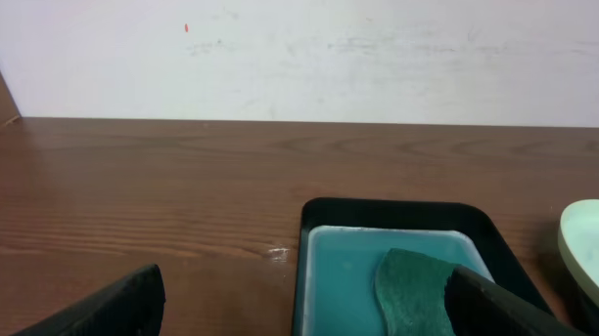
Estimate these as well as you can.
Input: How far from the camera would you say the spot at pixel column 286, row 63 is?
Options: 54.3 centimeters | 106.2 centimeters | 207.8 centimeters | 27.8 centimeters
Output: 54.3 centimeters
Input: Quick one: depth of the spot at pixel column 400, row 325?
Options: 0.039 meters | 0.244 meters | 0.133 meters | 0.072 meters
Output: 0.244 meters
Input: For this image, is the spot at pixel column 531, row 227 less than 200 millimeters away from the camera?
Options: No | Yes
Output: No
